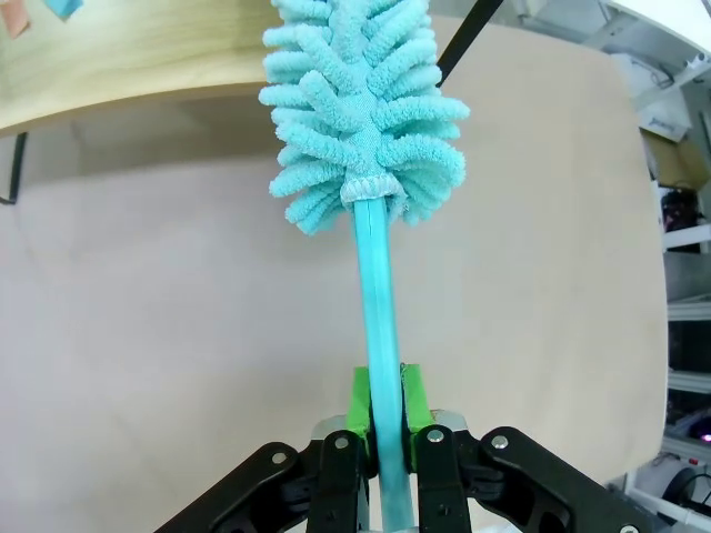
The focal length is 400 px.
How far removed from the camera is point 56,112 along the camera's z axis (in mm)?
185

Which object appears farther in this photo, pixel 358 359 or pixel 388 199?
pixel 358 359

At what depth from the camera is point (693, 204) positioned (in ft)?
5.129

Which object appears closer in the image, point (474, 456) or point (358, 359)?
point (474, 456)

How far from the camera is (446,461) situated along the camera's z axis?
9.3 cm

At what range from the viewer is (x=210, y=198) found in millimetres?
355

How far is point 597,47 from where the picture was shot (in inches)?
30.16

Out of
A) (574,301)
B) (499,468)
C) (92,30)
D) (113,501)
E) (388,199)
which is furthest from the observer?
(574,301)

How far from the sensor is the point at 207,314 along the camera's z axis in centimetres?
34.7

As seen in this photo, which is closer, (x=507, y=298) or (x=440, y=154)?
(x=440, y=154)

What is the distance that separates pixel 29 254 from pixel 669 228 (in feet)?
7.071

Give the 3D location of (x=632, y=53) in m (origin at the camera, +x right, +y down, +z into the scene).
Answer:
(1.355, -1.100, 1.470)

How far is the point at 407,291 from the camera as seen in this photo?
383 millimetres

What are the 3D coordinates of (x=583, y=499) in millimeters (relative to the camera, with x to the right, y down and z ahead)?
(52, 53, 74)

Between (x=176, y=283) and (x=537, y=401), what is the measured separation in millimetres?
391

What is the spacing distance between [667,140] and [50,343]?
237.2cm

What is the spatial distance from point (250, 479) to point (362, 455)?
0.103 feet

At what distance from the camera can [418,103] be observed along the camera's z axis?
0.345 ft

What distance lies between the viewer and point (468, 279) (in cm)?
39.5

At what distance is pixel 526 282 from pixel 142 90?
0.389 metres

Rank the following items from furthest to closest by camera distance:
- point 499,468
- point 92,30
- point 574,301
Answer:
point 574,301
point 92,30
point 499,468

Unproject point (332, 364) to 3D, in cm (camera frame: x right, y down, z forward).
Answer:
(-2.7, 8.4, 36.4)

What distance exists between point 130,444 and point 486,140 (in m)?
0.485
